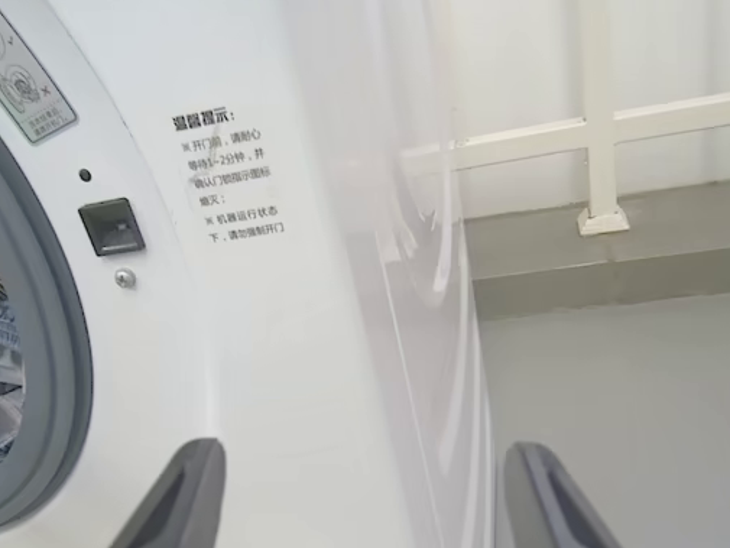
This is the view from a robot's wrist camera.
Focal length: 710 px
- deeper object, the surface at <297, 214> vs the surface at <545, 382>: the surface at <545, 382>
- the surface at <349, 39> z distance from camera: 30.1 centimeters
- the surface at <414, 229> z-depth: 40.9 centimeters
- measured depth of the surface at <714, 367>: 90.3 centimeters
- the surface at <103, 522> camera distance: 37.0 centimeters
